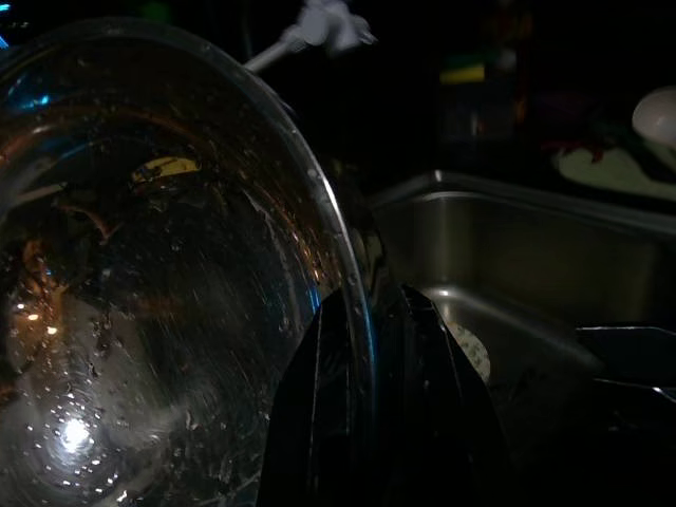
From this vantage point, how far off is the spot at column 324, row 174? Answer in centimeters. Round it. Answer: 7 cm
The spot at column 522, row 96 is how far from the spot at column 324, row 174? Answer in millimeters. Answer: 767 mm
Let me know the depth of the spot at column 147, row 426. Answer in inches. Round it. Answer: 5 in
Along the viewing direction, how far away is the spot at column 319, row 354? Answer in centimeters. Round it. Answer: 7 cm
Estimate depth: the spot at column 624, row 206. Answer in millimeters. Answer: 500 mm
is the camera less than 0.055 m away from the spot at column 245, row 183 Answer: no
